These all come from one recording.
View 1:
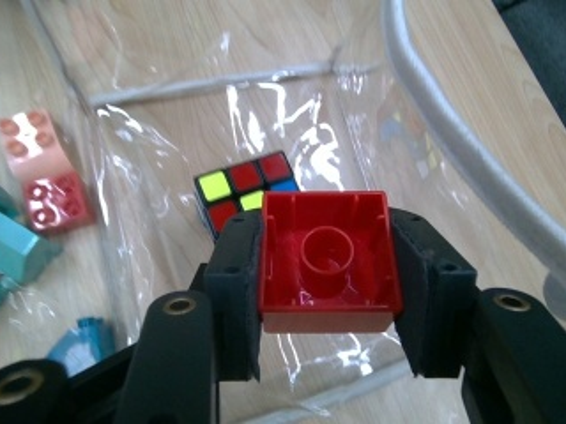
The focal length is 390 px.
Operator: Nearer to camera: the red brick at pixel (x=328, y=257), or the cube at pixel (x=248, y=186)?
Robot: red brick
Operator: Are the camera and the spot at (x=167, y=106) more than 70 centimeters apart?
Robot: no
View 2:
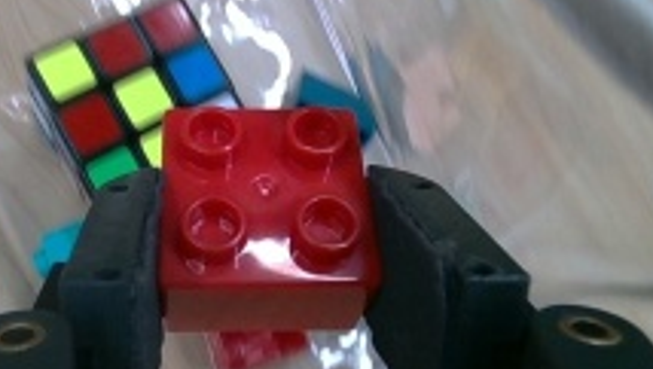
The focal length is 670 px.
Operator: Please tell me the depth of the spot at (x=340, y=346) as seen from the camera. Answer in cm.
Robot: 26.3
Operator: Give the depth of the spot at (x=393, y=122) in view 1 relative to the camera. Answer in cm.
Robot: 32.0
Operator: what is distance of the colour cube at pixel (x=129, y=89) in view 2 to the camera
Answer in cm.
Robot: 19.8
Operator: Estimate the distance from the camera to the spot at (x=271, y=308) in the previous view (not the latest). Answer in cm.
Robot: 8.6
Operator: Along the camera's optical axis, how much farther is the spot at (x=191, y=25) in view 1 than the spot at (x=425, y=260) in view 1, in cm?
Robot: 24.0
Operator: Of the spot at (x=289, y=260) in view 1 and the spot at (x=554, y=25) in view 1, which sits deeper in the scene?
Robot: spot at (x=554, y=25) in view 1
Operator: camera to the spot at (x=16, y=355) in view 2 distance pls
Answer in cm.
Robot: 5.7
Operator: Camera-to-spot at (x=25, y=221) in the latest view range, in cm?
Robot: 23.3
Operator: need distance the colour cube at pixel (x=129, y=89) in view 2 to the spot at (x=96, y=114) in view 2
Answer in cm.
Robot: 1.3
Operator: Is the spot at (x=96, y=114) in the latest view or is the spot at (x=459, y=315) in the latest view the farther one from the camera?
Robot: spot at (x=96, y=114) in the latest view
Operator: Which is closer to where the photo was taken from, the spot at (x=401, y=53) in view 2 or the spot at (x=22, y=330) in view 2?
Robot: spot at (x=22, y=330) in view 2
